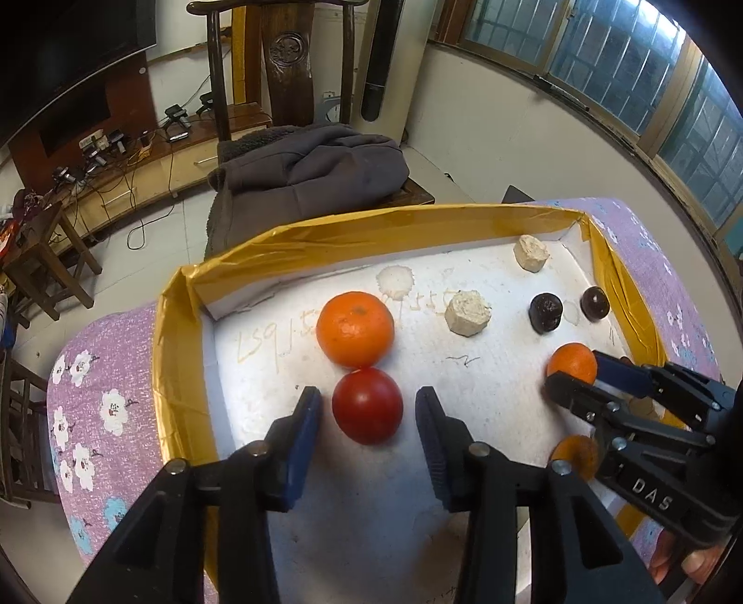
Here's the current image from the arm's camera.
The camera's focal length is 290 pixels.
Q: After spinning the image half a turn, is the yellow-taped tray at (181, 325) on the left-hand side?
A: no
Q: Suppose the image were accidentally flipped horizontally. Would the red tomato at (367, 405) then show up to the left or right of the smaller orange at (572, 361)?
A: right
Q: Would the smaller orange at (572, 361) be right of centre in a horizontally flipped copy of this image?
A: no
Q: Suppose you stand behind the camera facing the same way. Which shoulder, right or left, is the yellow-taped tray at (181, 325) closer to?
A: left
